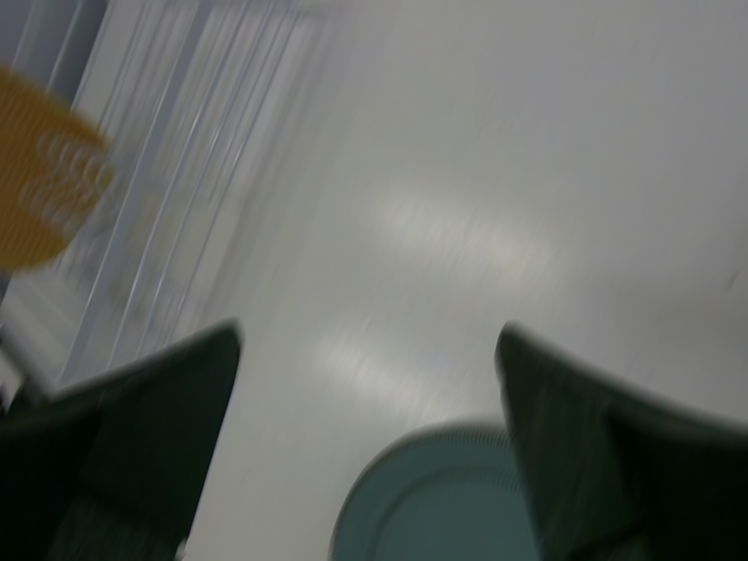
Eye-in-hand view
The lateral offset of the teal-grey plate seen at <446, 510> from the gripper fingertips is 1.9 inches to the right.
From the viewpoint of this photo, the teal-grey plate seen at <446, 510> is 11.9 inches away.
